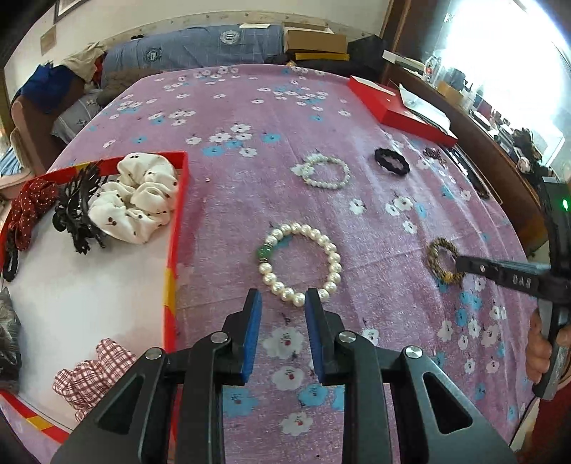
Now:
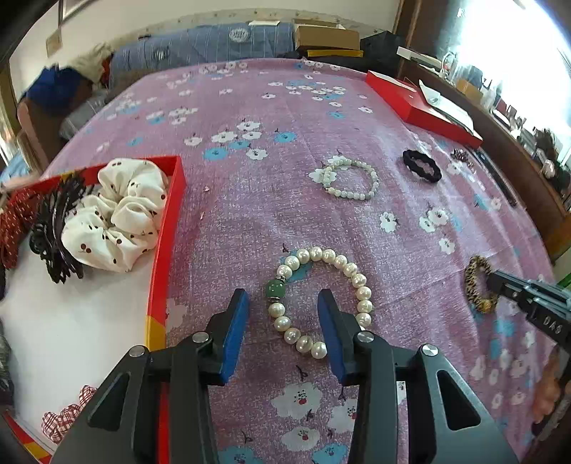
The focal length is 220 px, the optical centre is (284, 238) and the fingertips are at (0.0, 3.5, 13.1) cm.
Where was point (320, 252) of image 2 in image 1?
[299, 227]
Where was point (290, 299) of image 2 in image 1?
[275, 261]
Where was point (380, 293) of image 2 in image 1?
[348, 259]
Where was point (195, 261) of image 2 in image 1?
[200, 234]
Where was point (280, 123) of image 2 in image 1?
[268, 126]
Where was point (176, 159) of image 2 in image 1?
[183, 154]
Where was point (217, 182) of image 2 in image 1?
[216, 174]
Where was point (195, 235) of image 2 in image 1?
[199, 214]
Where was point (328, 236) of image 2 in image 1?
[305, 216]
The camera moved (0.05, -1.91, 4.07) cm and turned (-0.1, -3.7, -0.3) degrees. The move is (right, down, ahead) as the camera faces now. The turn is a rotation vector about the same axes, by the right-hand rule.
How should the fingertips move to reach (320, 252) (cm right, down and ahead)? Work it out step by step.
Same point in image 1: (299, 227)
Lens distortion: small
Corrected for the turn = (299, 227) rotated by (0.1, 3.7, 0.3) degrees = (313, 227)
Shift in y = 227 - 252 = -25 px
Pixels from centre = 227 - 238 = -11 px
Depth = (focal length · move down - pixels from centre · move ahead) / shift = (220 · (-1.91) - (-11) · 4.07) / (-25) = (-420.2 - (-44.77)) / (-25) = -375.43 / (-25) = 15.0 cm
Right of the camera = (x - centre x) · depth / focal length = (320 - 284) · 15.0 / 220 = 2.5 cm
Down from the camera = (y - centre y) · depth / focal length = (252 - 238) · 15.0 / 220 = 1.0 cm
From the fingertips = (right, down, depth) - fingertips = (2.5, 1.0, 15.0) - (0.0, 3.5, 13.1) = (2.5, -2.5, 1.9) cm
Between the fingers? no
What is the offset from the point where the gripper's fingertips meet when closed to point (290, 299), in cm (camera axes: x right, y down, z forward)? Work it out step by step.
Same point in image 1: (275, 261)
Lens distortion: small
Corrected for the turn = (275, 261) rotated by (0.1, 3.7, 0.3) degrees = (289, 261)
Shift in y = 261 - 299 = -38 px
Pixels from centre = 261 - 238 = 23 px
Depth = (focal length · move down - pixels from centre · move ahead) / shift = (220 · (-1.91) - 23 · 4.07) / (-38) = (-420.2 - 93.61) / (-38) = -513.81 / (-38) = 13.5 cm
Right of the camera = (x - centre x) · depth / focal length = (290 - 284) · 13.5 / 220 = 0.4 cm
Down from the camera = (y - centre y) · depth / focal length = (299 - 238) · 13.5 / 220 = 3.7 cm
From the fingertips = (right, down, depth) - fingertips = (0.4, 3.7, 13.5) - (0.0, 3.5, 13.1) = (0.4, 0.2, 0.4) cm
Between the fingers? yes
